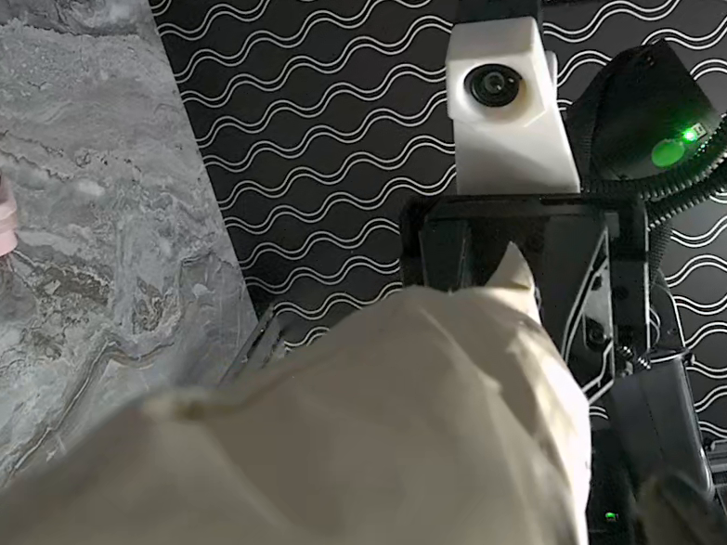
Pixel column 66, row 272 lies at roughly 524 millimeters from the camera.
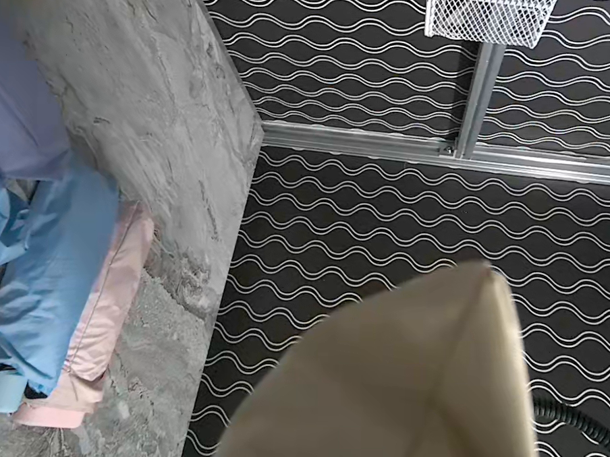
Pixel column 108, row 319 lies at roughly 437 millimeters from the camera.
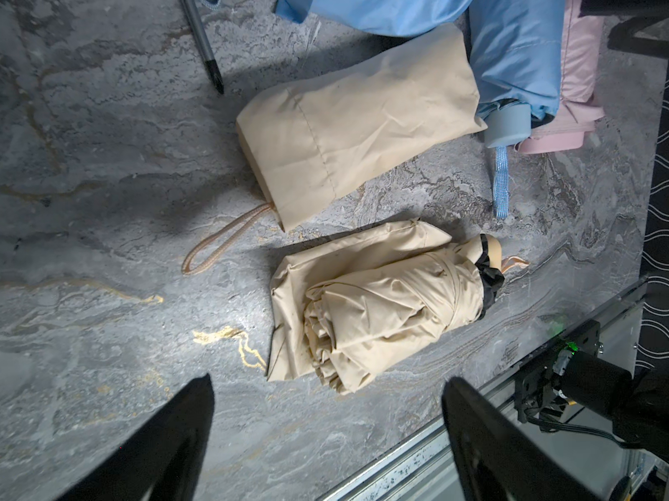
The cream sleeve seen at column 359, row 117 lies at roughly 152 millimeters from the camera.
